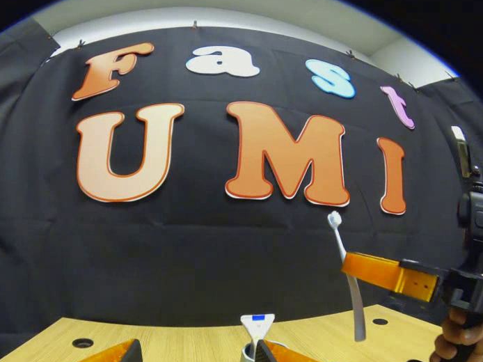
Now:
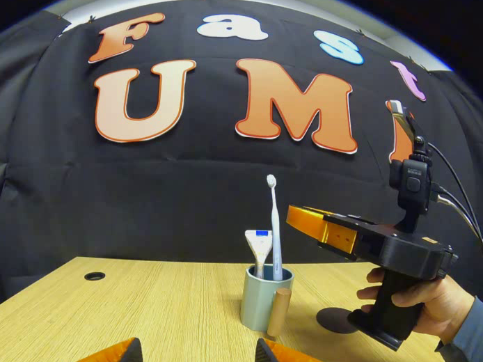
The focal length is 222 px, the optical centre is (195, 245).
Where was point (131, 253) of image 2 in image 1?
[119, 318]
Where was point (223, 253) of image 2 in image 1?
[214, 318]
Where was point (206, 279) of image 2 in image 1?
[199, 348]
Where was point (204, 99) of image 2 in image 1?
[193, 152]
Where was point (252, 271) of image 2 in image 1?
[247, 352]
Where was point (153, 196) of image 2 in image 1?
[140, 262]
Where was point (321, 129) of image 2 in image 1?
[313, 182]
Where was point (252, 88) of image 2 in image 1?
[244, 138]
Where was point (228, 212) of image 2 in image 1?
[220, 282]
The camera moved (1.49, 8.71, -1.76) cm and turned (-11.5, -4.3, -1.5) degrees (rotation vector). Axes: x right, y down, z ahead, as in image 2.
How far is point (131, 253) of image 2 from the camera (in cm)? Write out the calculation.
In image 1: (119, 318)
Lens distortion: too large to triangulate
Depth by eye: about 67.9 cm
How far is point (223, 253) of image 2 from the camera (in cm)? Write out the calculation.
In image 1: (214, 318)
Lens distortion: too large to triangulate
Depth by eye: about 64.8 cm
